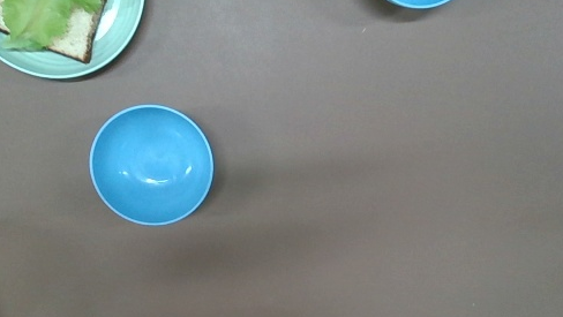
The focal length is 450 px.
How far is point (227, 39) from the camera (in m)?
0.513
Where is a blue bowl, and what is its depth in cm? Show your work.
Location: (150, 152)
Edges: (90, 165), (212, 165)
Size in the image = 212 - 90 = 122 px
Physical size: about 13.2 cm
Distance from the camera = focal length * physical size / size in the image = 450 * 13.2 / 122 = 48.7 cm
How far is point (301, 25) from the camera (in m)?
0.515
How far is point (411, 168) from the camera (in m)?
0.563
